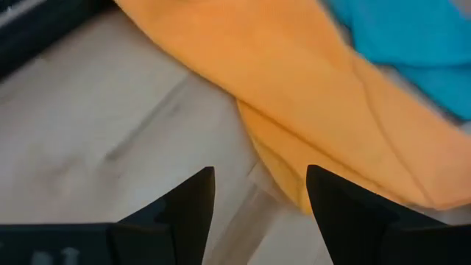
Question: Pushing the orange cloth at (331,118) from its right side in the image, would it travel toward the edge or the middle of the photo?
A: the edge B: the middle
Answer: B

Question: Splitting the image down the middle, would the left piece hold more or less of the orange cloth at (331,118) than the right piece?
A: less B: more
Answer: A

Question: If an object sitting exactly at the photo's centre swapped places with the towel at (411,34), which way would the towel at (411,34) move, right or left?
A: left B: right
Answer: A

